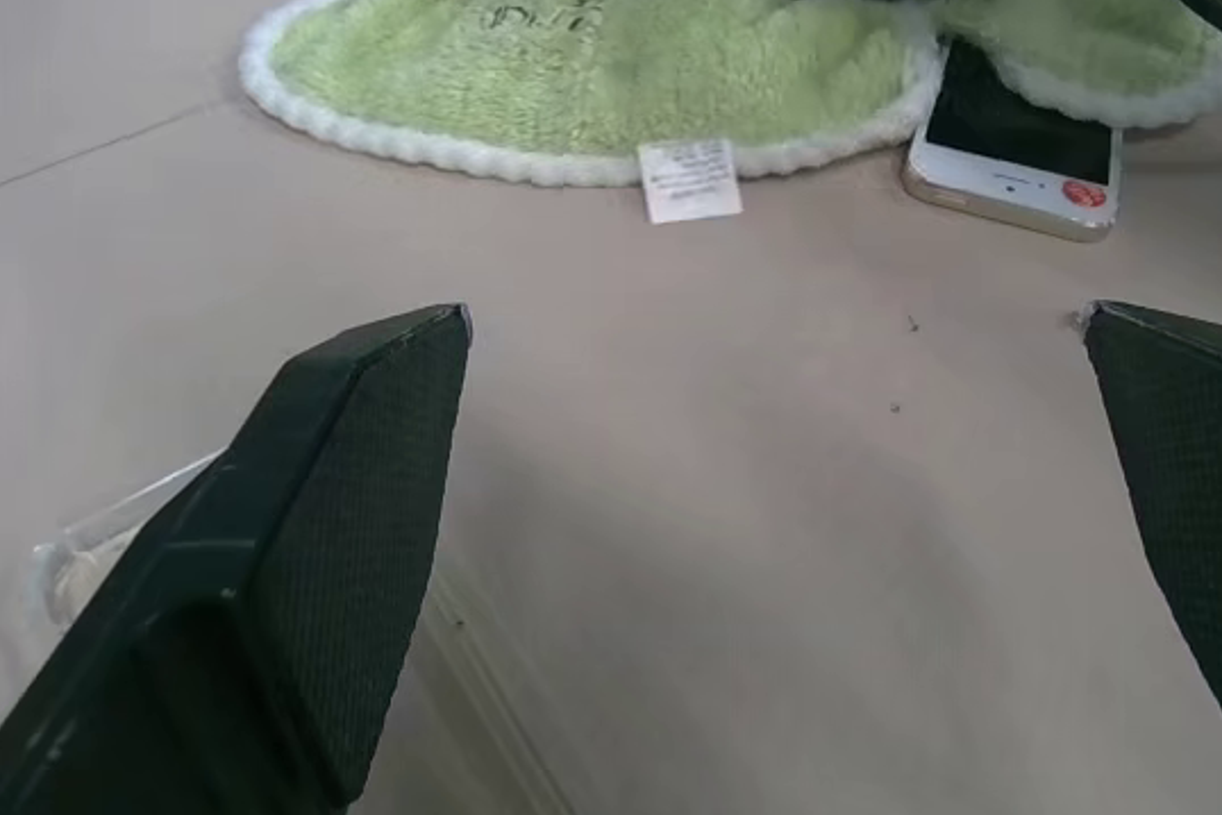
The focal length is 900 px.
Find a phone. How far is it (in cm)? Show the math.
Pixel: (993, 155)
Endpoints: (932, 116), (1118, 191)
Span in the image = sqrt((1118 - 932)^2 + (191 - 116)^2) = 201 px
Actual span: about 5.2 cm
Depth = focal length * actual span / span in the image = 900 * 5.2 / 201 = 23.3 cm
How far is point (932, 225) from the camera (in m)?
0.23
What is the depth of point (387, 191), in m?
0.23
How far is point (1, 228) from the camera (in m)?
0.21
